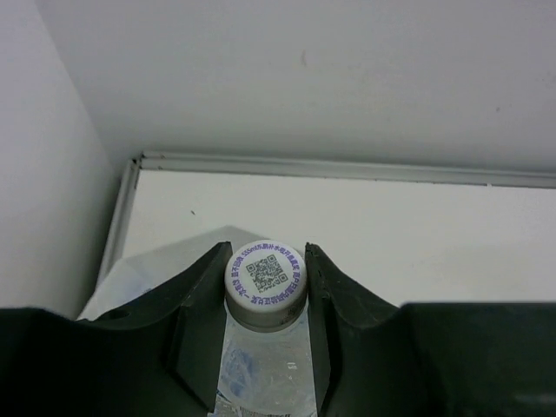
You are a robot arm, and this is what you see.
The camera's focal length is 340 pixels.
Prompt: Please identify which of the point at (109,209) and the point at (230,96) is nearest the camera.
A: the point at (109,209)
B: the point at (230,96)
Response: B

Prompt: Check which of the point at (29,247) and the point at (500,61) is farther from the camera.
A: the point at (500,61)
B: the point at (29,247)
Response: A

Prompt: How do the point at (367,366) and the point at (85,287) compare, which is closer to the camera?
A: the point at (367,366)
B: the point at (85,287)
Response: A

